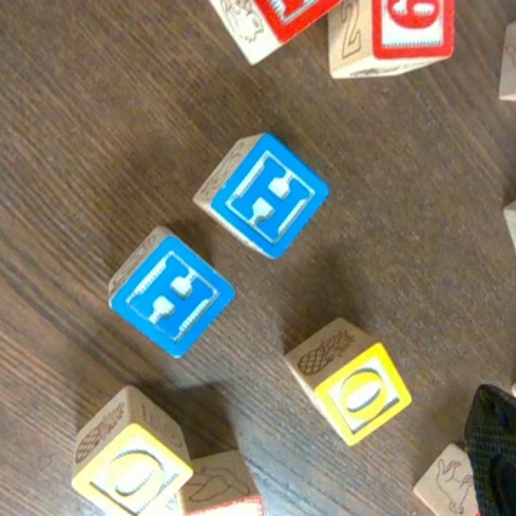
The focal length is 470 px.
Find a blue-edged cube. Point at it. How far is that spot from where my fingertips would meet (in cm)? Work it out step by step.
Where the fingertips would meet: pixel (203, 423), depth ≈ 9.5 cm
Blue-edged cube: pixel (171, 294), depth ≈ 14.9 cm
Forward = object depth - fingertip depth = 14.9 - 9.5 = 5.4 cm
Right of the fingertips ≈ -1.1 cm
Down from the fingertips ≈ -2.2 cm
Straight-line distance = √(forward² + right² + down²) = √(5.4² + (-1.1)² + (-2.2)²) = 5.9 cm
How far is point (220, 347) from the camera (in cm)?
18.8
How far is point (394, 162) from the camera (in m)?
0.189
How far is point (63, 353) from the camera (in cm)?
17.6
